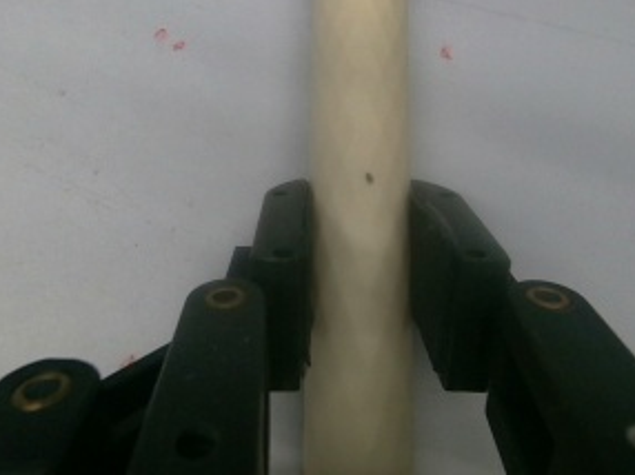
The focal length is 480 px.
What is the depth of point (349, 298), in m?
0.084
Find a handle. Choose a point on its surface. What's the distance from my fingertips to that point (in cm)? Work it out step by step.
Where the fingertips would meet: at (356, 236), depth ~ 11.2 cm
Handle: at (360, 87), depth ~ 9.3 cm
Forward = object depth - fingertip depth = 9.3 - 11.2 = -1.9 cm
Right of the fingertips ~ -0.1 cm
Down from the fingertips ~ -3.0 cm
Total distance = sqrt(forward**2 + right**2 + down**2) = sqrt((-1.9)**2 + (-0.1)**2 + (-3.0)**2) = 3.6 cm
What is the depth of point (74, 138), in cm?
12.0
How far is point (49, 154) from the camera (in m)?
0.118
